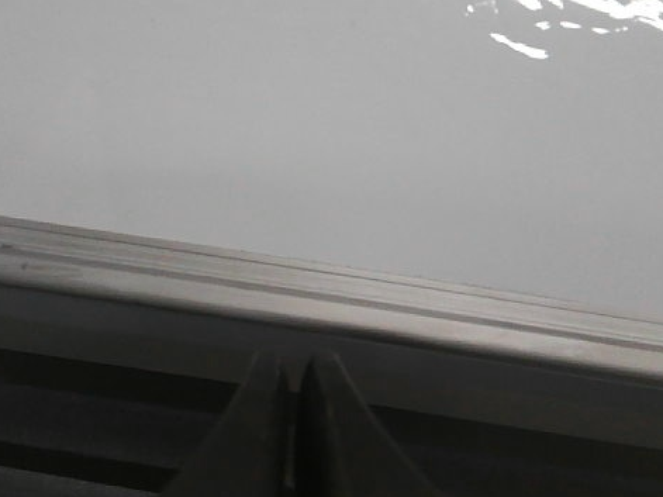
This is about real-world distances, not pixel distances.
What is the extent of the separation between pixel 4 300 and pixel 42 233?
0.070 feet

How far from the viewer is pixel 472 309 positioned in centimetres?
20.3

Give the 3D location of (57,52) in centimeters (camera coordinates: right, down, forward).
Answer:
(-8.1, -5.8, 19.9)

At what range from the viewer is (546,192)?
0.21 metres

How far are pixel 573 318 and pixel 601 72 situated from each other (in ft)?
0.24

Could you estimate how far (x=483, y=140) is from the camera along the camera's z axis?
20.5 centimetres

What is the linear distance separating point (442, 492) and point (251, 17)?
0.520ft

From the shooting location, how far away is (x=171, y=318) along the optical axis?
19.3 cm

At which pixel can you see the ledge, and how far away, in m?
[268,282], 0.201 m

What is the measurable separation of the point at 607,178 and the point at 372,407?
3.81 inches

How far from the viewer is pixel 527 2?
207mm

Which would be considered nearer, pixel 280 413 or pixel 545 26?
pixel 280 413

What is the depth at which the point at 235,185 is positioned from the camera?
20.1 centimetres

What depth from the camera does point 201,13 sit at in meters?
0.20

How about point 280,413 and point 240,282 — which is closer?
point 280,413

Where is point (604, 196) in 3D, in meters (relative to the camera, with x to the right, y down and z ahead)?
(0.079, -0.015, 0.206)

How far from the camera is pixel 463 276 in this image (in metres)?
0.20
